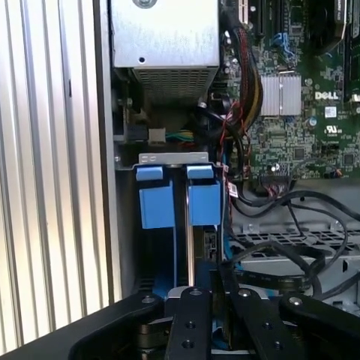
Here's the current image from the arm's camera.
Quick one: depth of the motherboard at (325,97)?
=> 32.4 centimetres
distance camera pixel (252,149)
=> 32.5 centimetres
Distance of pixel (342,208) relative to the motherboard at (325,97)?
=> 12.8 centimetres
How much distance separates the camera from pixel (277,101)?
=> 31.8 centimetres
